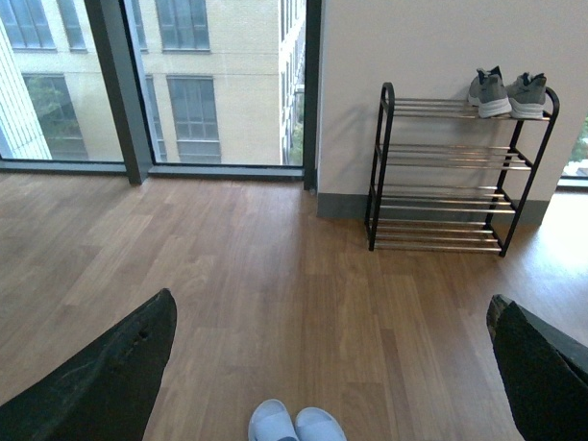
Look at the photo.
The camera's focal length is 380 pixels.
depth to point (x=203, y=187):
164.9cm
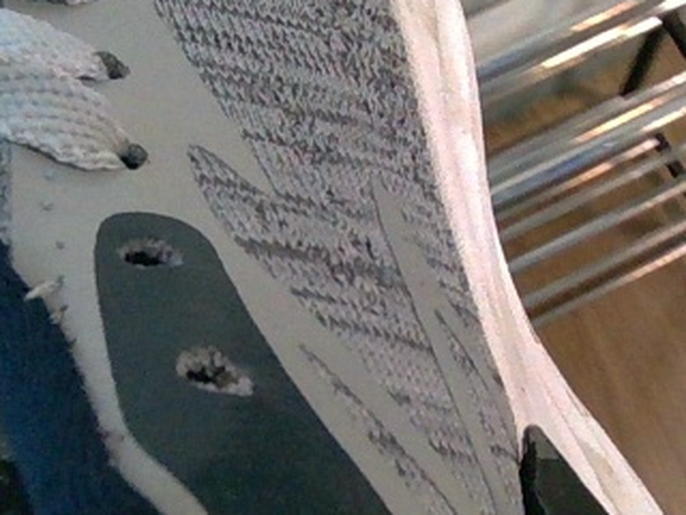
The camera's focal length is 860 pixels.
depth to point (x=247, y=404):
6.7cm
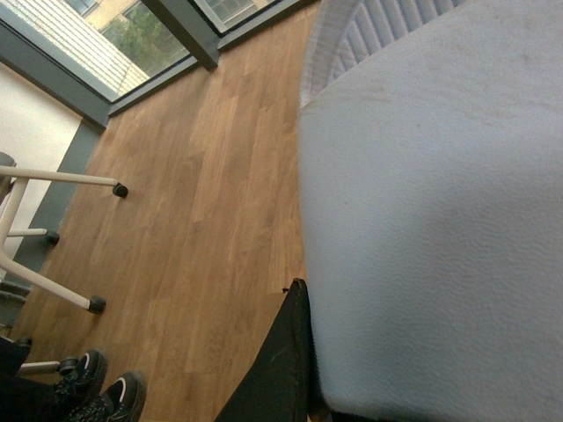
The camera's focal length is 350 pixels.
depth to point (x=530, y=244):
6.0cm
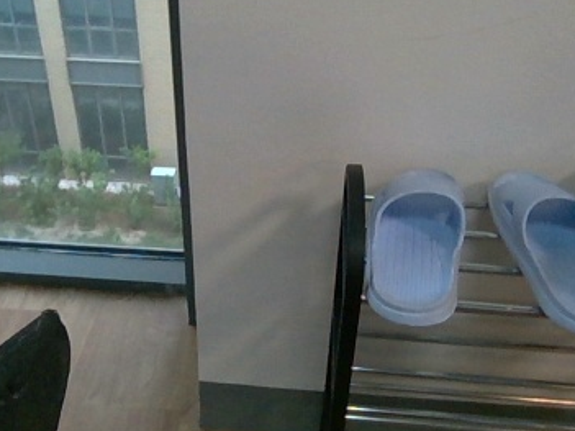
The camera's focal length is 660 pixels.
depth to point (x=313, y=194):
70.9cm
